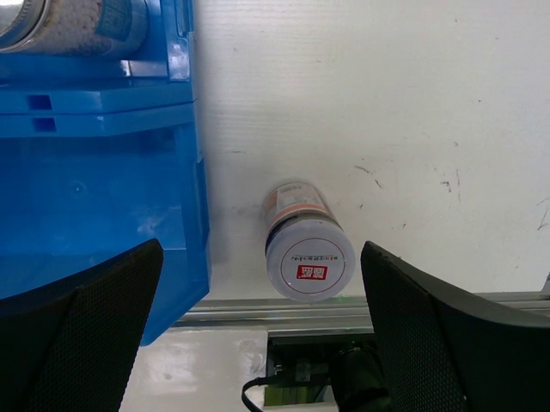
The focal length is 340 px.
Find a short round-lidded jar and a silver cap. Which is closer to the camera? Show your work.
Short round-lidded jar: at (310, 255), depth ≈ 22.7 cm
Silver cap: at (20, 15), depth ≈ 11.4 cm
Depths: 11.4 < 22.7
Closer to the camera: silver cap
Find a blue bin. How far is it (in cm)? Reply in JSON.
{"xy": [101, 162], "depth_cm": 28.4}
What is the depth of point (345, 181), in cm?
31.0
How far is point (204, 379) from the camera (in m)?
0.386
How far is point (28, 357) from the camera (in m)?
0.069
